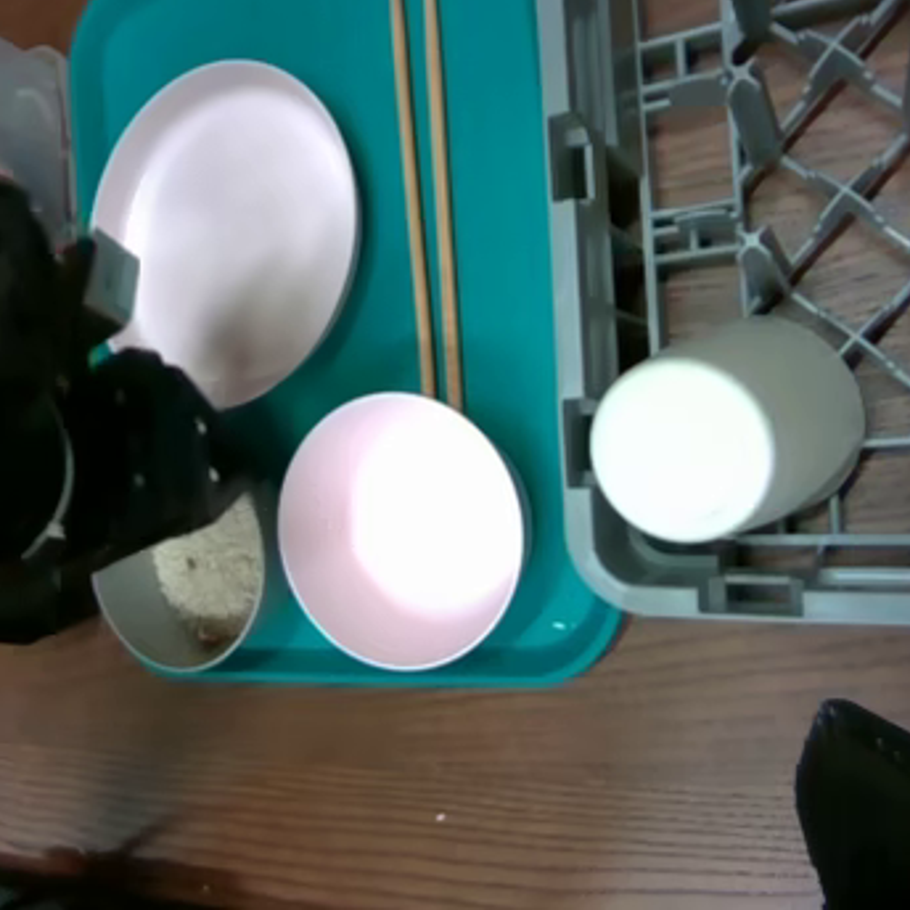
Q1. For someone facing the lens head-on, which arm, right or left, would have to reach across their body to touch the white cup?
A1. right

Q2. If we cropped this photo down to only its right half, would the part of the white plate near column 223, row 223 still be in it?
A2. no

